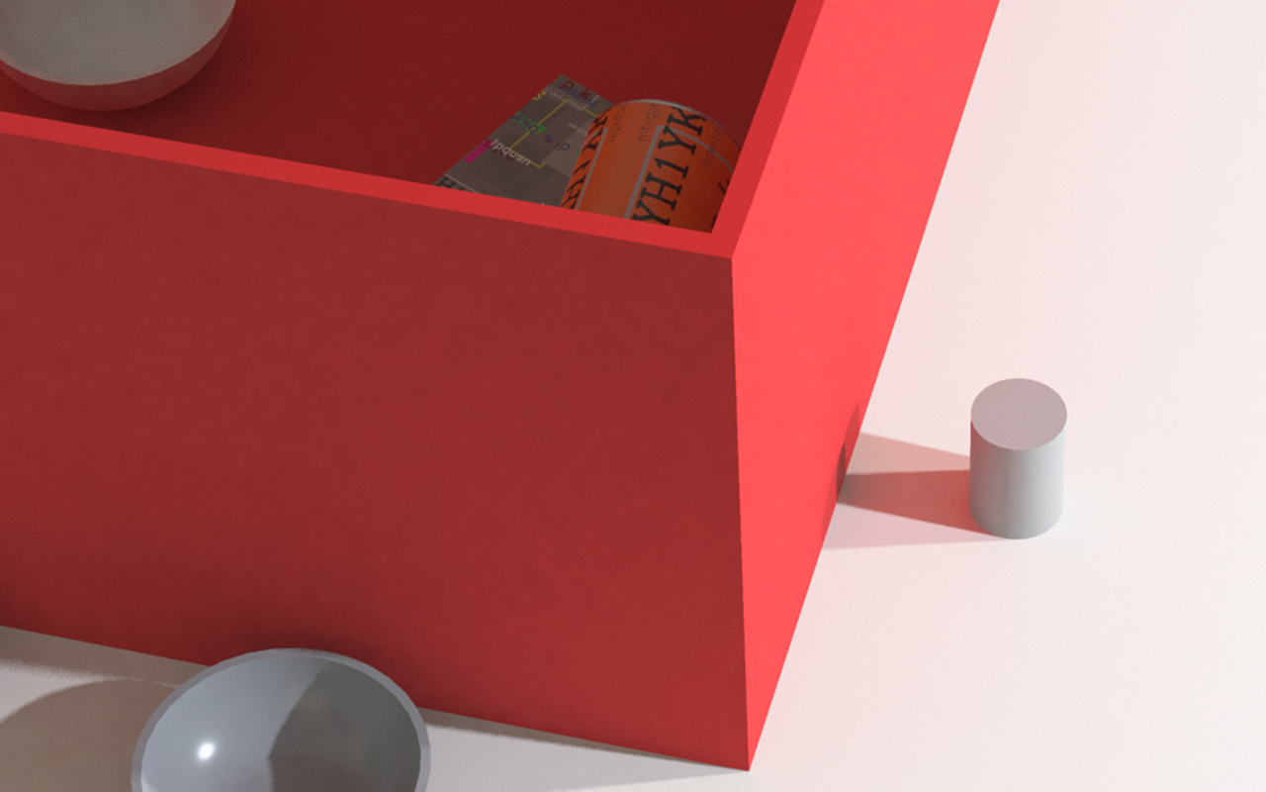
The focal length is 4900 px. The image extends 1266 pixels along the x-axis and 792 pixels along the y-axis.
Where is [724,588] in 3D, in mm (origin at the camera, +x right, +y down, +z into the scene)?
(26, 55, 1393)

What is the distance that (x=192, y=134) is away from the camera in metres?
1.638

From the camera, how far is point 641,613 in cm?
141.2

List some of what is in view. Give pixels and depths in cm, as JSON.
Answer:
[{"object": "cylinder", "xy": [1017, 458], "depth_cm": 148.2}]

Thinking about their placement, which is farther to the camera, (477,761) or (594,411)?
(477,761)

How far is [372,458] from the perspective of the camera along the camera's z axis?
1.393 meters

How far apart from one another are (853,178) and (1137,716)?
18.1cm

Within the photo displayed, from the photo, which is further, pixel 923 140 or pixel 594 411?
pixel 923 140

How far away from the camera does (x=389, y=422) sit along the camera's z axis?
1379mm

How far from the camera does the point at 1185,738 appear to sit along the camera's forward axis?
57.31 inches

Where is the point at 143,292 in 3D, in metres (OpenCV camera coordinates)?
(-0.136, -0.029, 1.366)

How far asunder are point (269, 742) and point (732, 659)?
0.480ft

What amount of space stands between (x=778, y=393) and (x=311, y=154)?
29.1 centimetres

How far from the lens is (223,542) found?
4.727 ft

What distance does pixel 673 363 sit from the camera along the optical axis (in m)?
1.328

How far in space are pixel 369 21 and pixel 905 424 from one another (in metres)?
0.257

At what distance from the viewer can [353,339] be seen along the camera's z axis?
135.6 cm

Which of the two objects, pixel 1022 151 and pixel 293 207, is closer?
pixel 293 207
